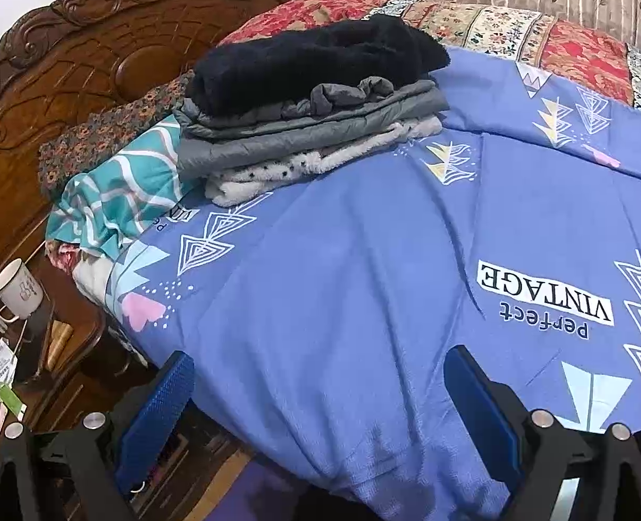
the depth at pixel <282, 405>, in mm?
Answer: 252
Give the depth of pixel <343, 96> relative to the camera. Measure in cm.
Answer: 46.5
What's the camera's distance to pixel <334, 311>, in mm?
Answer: 310
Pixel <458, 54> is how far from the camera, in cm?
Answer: 56.9
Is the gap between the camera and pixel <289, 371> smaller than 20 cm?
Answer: Nope.
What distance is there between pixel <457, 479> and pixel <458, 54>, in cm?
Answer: 76.4
